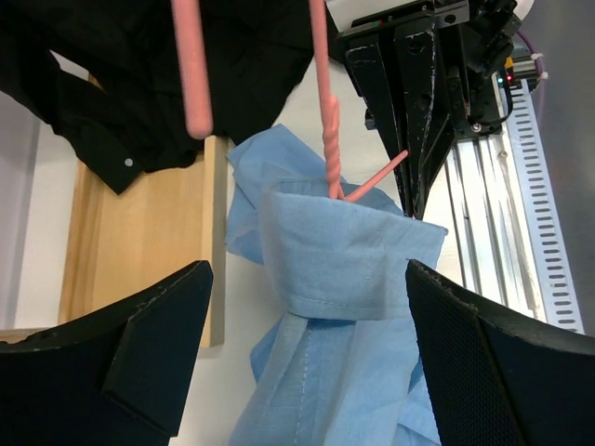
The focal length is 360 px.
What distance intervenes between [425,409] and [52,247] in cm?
62.7

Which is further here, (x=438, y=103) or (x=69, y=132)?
(x=69, y=132)

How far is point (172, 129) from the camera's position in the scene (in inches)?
22.98

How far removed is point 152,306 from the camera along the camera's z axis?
9.7 centimetres

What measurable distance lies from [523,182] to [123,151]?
23.76 inches

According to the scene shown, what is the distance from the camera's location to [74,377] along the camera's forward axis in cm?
6.5

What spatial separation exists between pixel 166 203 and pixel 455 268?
1.459 feet

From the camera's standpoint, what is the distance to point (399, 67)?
0.730 feet

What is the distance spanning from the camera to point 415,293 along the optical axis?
0.449ft

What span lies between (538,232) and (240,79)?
49.0cm

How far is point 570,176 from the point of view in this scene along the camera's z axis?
48.3 cm

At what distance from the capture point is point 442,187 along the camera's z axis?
51.3cm

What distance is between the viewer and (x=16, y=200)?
2.111 feet

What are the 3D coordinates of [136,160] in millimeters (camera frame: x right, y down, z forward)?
(-270, -103, 587)

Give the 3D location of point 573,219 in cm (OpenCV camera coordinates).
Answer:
(35.5, -0.5, 47.0)

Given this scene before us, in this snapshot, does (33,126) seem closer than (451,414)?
No

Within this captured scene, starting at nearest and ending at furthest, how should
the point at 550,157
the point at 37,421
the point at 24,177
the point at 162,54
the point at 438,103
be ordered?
the point at 37,421 < the point at 438,103 < the point at 550,157 < the point at 162,54 < the point at 24,177
